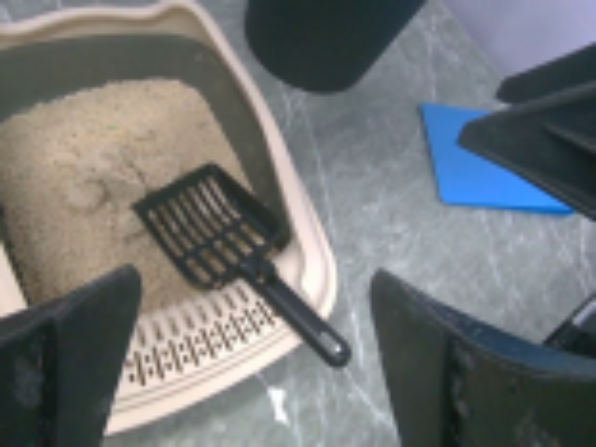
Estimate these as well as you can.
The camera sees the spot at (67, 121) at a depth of 39 cm.
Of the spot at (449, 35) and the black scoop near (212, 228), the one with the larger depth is the spot at (449, 35).
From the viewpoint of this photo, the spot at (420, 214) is 52 cm away.
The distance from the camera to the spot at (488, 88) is 67 cm.
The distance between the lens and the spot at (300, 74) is 51 cm.
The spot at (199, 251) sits 37 cm from the camera.
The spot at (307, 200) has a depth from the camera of 39 cm.
